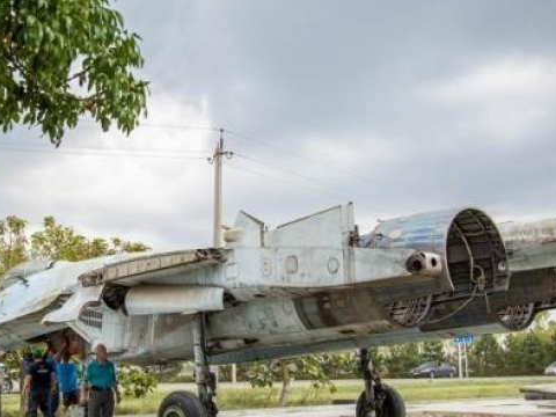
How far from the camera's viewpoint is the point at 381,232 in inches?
387

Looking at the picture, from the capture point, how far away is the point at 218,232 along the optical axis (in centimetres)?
2898

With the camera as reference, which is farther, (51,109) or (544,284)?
(544,284)

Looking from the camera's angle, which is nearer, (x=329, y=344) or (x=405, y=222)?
(x=405, y=222)

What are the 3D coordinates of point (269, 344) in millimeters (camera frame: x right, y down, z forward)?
(-141, 2170, 12365)

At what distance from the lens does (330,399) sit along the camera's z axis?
102 ft

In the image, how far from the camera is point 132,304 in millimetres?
12138

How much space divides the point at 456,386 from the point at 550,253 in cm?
3968

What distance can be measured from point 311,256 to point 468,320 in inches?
116

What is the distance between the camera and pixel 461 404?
2694 centimetres

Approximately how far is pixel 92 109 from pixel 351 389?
37.1 metres

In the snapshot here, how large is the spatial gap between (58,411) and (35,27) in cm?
1456

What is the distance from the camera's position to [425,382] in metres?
58.1

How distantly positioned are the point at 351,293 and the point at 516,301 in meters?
2.56

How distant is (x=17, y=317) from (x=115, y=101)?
879cm

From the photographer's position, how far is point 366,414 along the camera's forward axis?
14.3 metres

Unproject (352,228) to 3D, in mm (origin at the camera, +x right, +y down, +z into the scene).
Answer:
(927, 258, 9856)

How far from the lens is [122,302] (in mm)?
12434

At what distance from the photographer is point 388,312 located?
34.1ft

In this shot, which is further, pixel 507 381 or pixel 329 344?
pixel 507 381

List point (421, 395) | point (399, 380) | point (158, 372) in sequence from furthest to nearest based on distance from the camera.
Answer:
point (399, 380)
point (421, 395)
point (158, 372)

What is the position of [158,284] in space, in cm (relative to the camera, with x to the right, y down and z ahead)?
(-187, 118, 1199)

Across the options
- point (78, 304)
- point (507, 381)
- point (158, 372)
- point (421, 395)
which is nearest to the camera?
point (78, 304)
